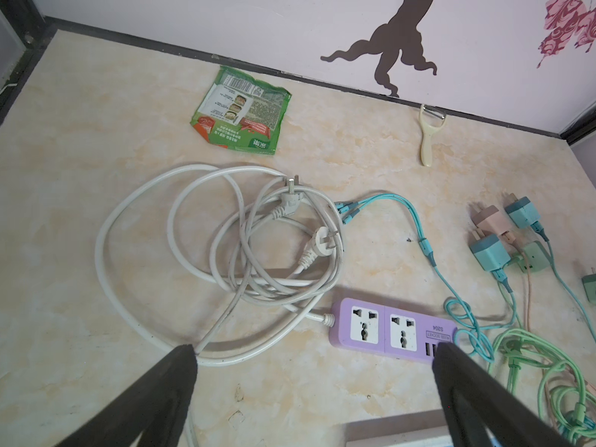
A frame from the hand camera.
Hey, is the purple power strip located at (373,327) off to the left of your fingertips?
no
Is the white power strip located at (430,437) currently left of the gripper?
no
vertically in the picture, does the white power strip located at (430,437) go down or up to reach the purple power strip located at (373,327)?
up
